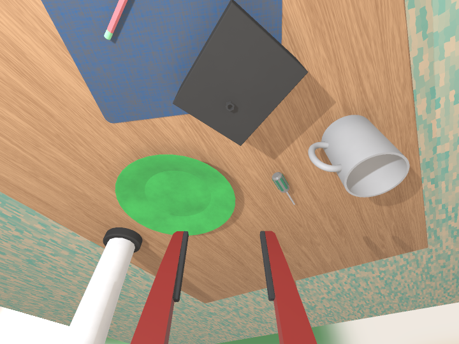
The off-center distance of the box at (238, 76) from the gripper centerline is 0.016 metres to the right.
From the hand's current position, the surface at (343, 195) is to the right.
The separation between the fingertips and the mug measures 0.259 metres.
